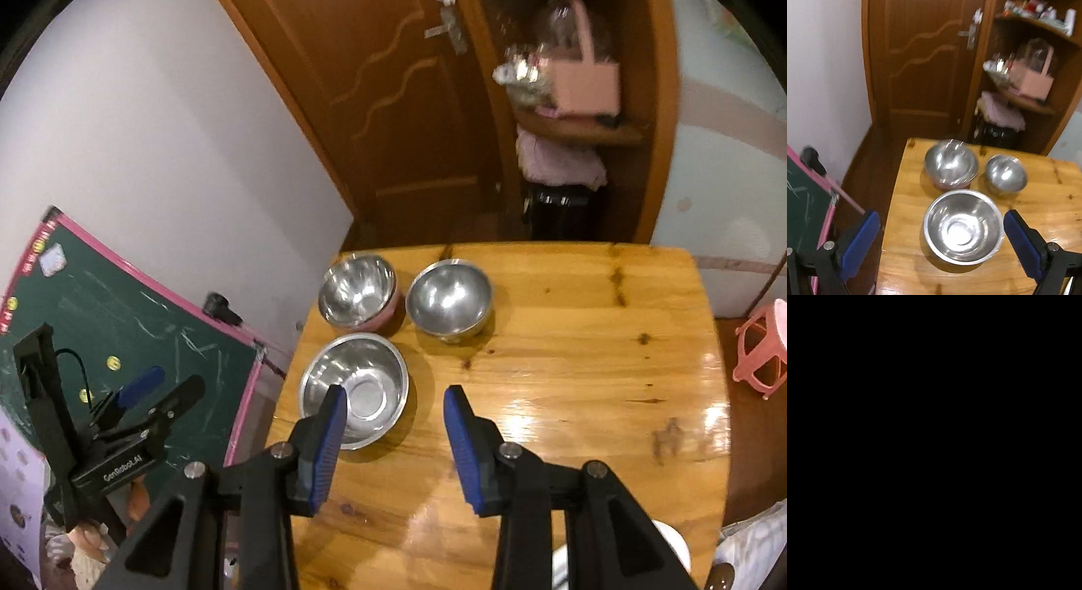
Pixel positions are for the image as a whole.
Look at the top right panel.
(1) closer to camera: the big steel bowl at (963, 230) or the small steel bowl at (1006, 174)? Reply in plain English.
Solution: The big steel bowl, by the look of it.
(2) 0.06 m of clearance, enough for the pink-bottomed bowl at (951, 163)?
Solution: nope
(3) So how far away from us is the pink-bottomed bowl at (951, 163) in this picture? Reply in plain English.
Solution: 0.392 m, roughly.
